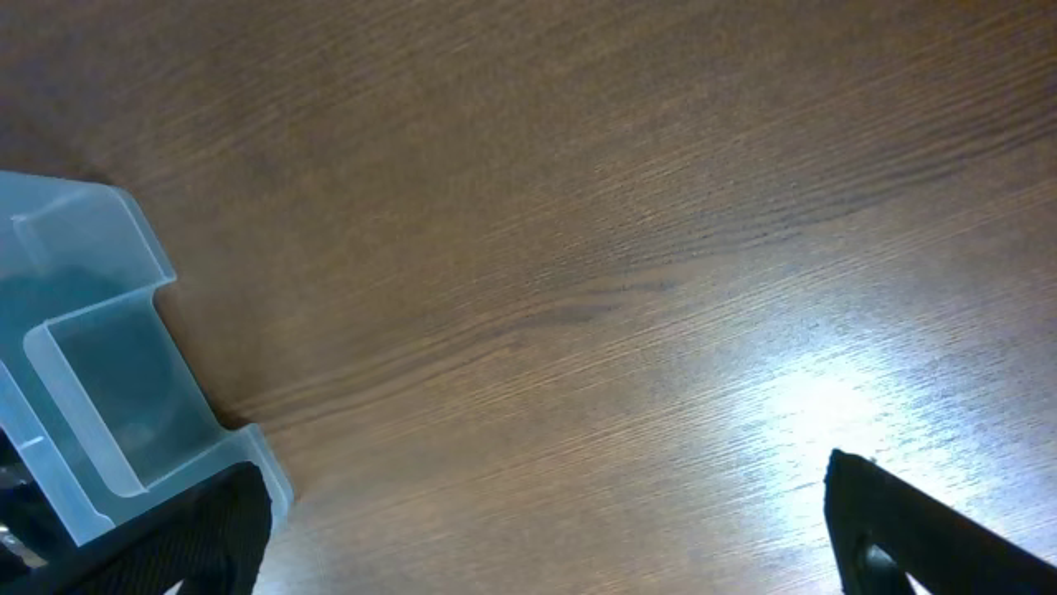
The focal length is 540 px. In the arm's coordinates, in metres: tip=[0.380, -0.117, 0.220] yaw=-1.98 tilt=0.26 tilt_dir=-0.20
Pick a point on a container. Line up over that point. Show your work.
Container: at (119, 438)
Where the gripper would land: (546, 288)
Offset right in the picture ≈ -0.207 m
Offset up in the picture ≈ -0.065 m
Picture right, in the arm's axes = (cos(yaw), sin(yaw)) = (cos(-1.98), sin(-1.98)) = (-0.398, -0.917)
Picture up, in the arm's axes = (-sin(yaw), cos(yaw)) = (0.917, -0.398)
Move = offset right × picture right + offset up × picture up = -0.207 × (-0.398, -0.917) + (-0.065) × (0.917, -0.398) = (0.023, 0.216) m
Target = tip + move = (0.380, -0.117) + (0.023, 0.216) = (0.403, 0.099) m
Distance to move = √(0.023² + 0.216²) = 0.217 m
Already lined up (within 0.02 m)? 0.217 ≥ 0.02, so no
